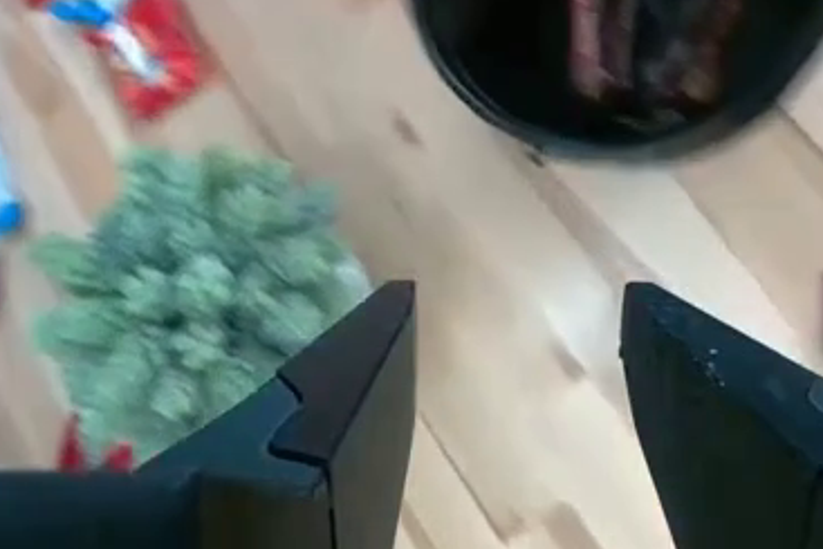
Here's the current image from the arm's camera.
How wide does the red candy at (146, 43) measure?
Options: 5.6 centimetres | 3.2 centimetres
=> 5.6 centimetres
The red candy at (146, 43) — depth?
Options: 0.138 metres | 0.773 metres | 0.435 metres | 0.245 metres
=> 0.435 metres
